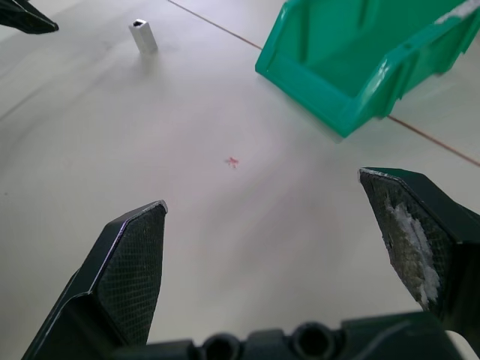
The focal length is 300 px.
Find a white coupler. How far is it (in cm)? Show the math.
Location: (142, 35)
Endpoints: (135, 40), (152, 33)
Size in pixels = √((152 − 135)² + (40 − 33)²) = 18 px
True size ≈ 2.3 cm
Depth = focal length × true size ÷ size in pixels = 300 × 2.3 ÷ 18 = 38.3 cm
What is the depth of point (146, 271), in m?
0.081
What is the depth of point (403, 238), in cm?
7.5
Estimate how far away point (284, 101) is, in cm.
28.4
